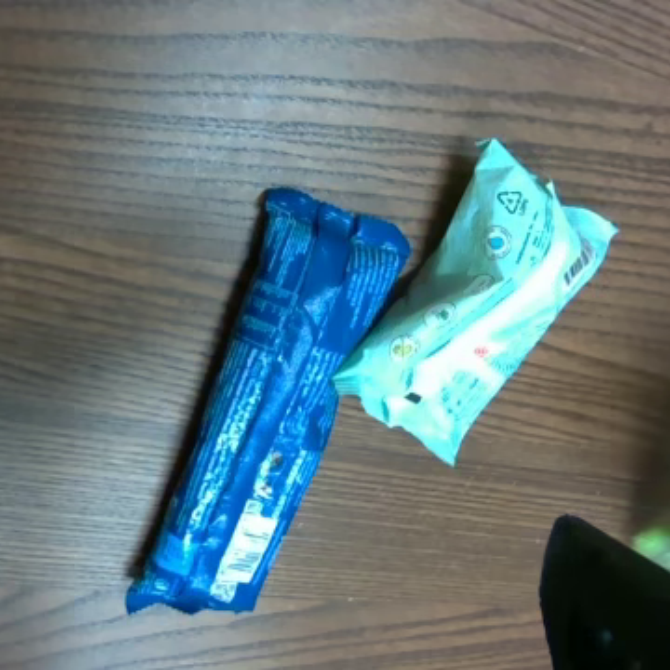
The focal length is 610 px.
Hey, the gripper's getting a bit close to the long blue packet @ column 334, row 250 — which way should it scoot sideways to back off?

Left.

Could the fingertips reach the green packet @ column 510, row 267 only by traveling more than 30cm in a straight line? Write 1 for yes and 0 for no.

0

Please determine whether the barcode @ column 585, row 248 exceeds 53cm in straight-line distance from the gripper's fingertips. Write 1 for yes and 0 for no.

0

